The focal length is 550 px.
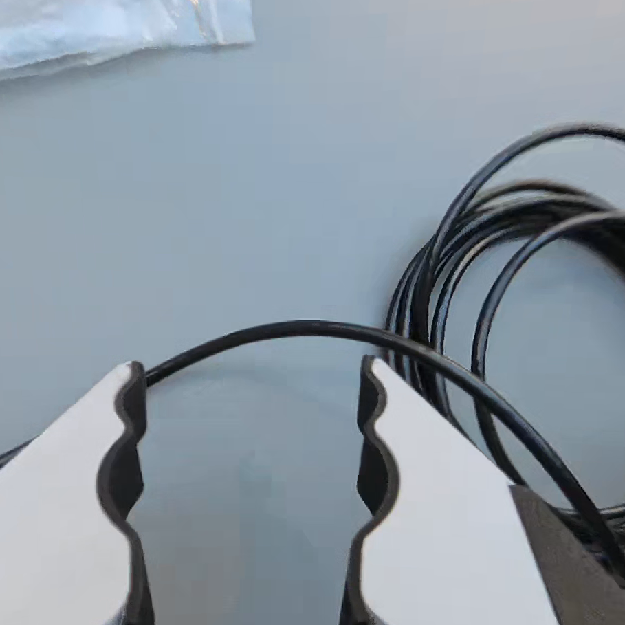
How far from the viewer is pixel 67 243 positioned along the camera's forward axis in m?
0.226

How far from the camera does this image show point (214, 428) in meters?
0.222

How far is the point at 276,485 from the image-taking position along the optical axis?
0.223 m

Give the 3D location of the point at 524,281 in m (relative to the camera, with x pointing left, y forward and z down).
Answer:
(-0.105, 0.301, -0.009)

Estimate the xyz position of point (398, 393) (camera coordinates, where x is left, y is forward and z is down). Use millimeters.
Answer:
(-17, 118, 19)

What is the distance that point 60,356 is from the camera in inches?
8.28

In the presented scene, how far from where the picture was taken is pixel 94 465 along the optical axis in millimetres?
90

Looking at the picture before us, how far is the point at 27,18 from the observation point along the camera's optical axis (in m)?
0.244

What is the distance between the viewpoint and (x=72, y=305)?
21.9cm

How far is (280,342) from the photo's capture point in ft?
0.804

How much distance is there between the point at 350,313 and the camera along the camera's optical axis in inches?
10.29

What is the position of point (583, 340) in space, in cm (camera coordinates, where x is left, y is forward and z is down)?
(-13.6, 30.2, 2.1)
